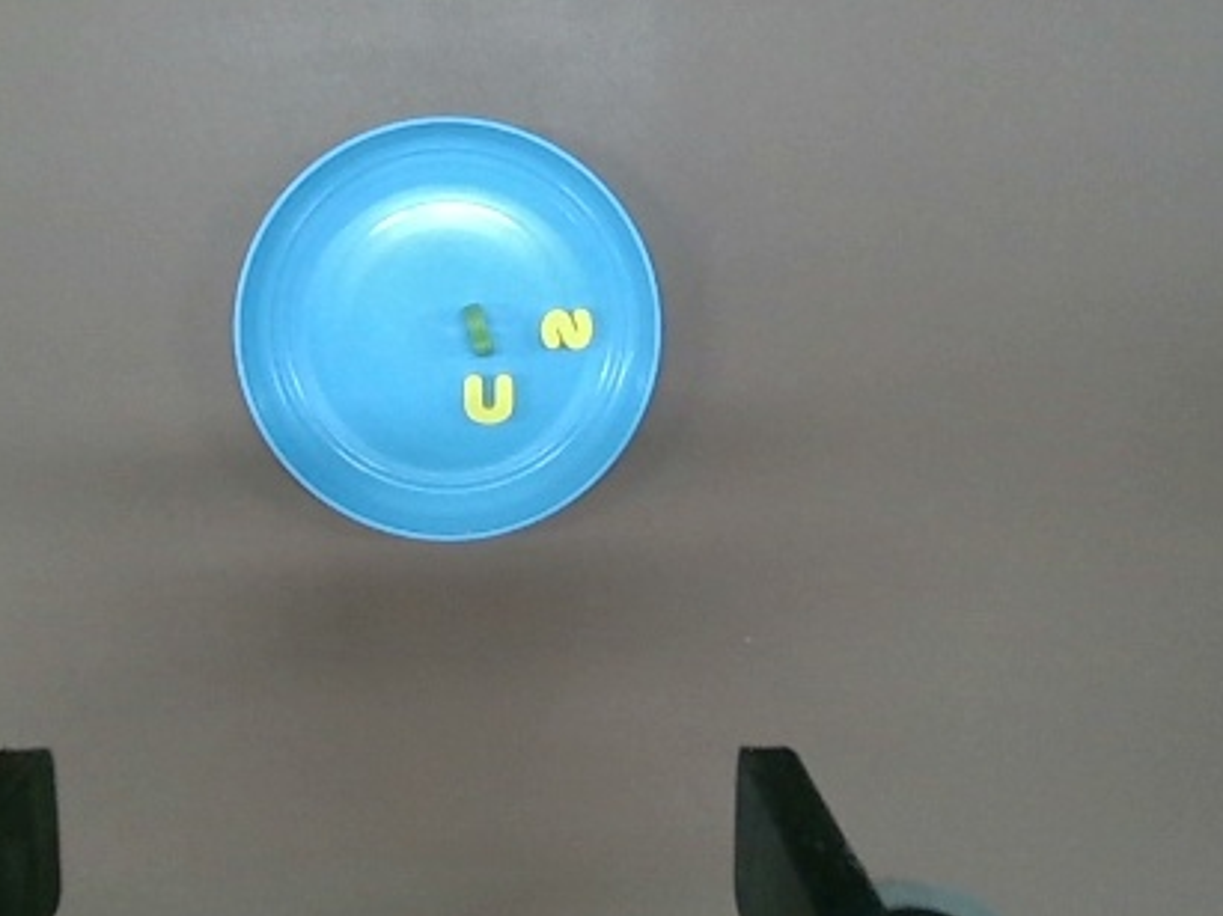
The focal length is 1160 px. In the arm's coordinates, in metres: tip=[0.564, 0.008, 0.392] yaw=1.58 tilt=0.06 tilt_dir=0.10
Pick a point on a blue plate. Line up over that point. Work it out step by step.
Blue plate: pixel (447, 316)
Spot straight below the gripper: (447, 349)
Gap right in the picture: about 0.000 m
Gap up in the picture: about 0.016 m
Picture right, in the arm's axes = (cos(yaw), sin(yaw)) = (cos(1.58), sin(1.58)) = (-0.009, 1.000)
Picture up, in the arm's axes = (-sin(yaw), cos(yaw)) = (-1.000, -0.009)
Move = gap right * picture right + gap up * picture up = 0.000 * (-0.009, 1.000) + 0.016 * (-1.000, -0.009) = (-0.016, 0.000) m
Goal = tip + move = (0.564, 0.008) + (-0.016, 0.000) = (0.548, 0.008) m
Distance to move = sqrt((-0.016)^2 + 0.000^2) = 0.016 m
Already lined up (within 0.02 m)? 0.016 < 0.02, so yes
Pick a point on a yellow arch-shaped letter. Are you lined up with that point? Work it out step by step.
Yellow arch-shaped letter: pixel (501, 411)
Spot straight below the gripper: (447, 349)
Gap right in the picture: about 0.025 m
Gap up in the picture: about -0.030 m
Picture right, in the arm's axes = (cos(yaw), sin(yaw)) = (cos(1.58), sin(1.58)) = (-0.009, 1.000)
Picture up, in the arm's axes = (-sin(yaw), cos(yaw)) = (-1.000, -0.009)
Move = gap right * picture right + gap up * picture up = 0.025 * (-0.009, 1.000) + (-0.030) * (-1.000, -0.009) = (0.030, 0.025) m
Goal = tip + move = (0.564, 0.008) + (0.030, 0.025) = (0.594, 0.033) m
Distance to move = sqrt(0.030^2 + 0.025^2) = 0.039 m
Lined up (within 0.02 m)? 0.039 >= 0.02, so no
